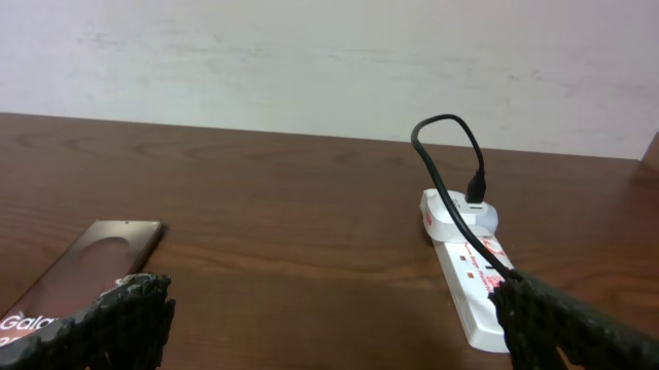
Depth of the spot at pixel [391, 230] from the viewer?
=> About 0.392 m.
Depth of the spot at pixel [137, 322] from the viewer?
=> About 0.082 m.
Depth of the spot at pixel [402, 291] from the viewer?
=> About 0.314 m.
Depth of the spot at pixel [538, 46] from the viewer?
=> About 0.525 m.
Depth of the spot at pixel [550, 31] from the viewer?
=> About 0.512 m.
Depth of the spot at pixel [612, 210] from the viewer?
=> About 0.441 m.
